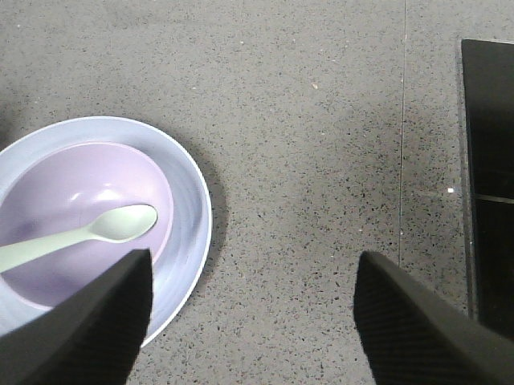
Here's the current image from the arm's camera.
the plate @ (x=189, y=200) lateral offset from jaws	left by 57 mm
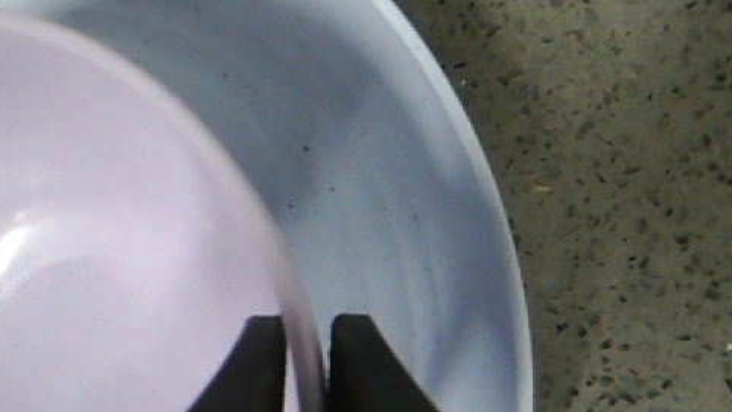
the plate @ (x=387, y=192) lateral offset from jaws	right by 15 mm
